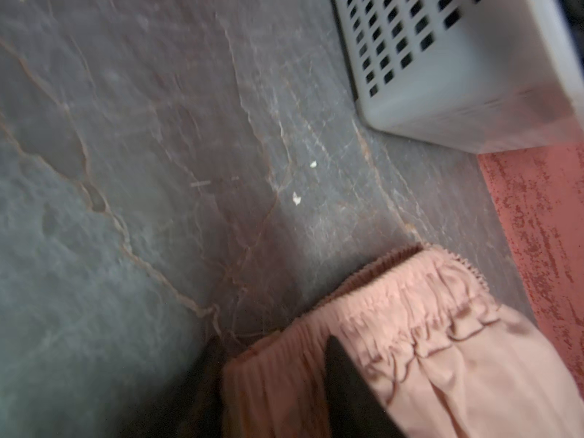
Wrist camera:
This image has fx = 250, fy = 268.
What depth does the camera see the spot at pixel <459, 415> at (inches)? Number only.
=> 4.0
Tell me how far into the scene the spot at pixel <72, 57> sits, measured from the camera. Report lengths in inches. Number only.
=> 3.3
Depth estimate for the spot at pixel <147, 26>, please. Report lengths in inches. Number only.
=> 4.1
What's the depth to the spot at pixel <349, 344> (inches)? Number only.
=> 3.8
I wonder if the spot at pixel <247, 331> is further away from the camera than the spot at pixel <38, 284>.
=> yes
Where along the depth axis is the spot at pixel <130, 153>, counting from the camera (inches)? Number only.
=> 3.6
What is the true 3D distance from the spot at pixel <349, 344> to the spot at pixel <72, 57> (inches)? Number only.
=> 5.7
